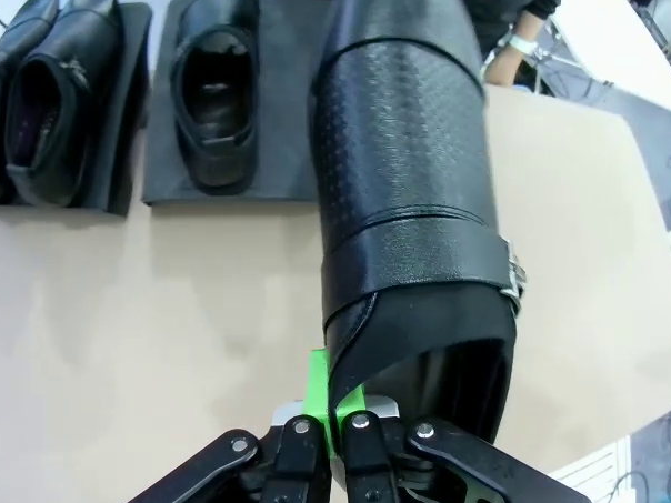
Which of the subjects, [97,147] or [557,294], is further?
[557,294]

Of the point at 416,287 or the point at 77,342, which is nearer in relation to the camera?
the point at 416,287

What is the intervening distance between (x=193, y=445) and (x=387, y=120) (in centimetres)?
37.1

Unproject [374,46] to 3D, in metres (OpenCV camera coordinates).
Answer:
(0.015, -0.080, 0.142)

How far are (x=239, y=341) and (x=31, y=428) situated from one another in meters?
0.269

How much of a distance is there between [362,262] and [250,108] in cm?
24.9

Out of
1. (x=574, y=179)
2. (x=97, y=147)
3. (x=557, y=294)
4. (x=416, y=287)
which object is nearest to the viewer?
(x=416, y=287)

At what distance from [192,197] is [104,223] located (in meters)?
0.130

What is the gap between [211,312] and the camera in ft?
1.341

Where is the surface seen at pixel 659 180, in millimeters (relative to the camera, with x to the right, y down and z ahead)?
(2154, -490, 2038)

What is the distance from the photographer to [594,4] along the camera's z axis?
0.863 metres

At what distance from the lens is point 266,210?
17.89 inches

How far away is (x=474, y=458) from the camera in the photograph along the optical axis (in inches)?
3.53

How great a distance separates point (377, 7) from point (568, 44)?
88.0 centimetres

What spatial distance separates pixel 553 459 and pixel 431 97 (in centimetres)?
51.0

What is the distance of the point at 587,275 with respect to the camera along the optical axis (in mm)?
527

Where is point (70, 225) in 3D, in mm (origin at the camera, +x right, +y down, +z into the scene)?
(-308, -32, 400)

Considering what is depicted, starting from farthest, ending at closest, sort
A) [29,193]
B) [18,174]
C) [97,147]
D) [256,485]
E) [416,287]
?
[97,147], [29,193], [18,174], [416,287], [256,485]

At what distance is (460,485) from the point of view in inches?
3.49

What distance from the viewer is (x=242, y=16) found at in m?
0.318

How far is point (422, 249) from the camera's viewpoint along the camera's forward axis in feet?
0.394

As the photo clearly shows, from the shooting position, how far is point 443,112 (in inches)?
5.49

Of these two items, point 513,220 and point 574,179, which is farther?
point 574,179
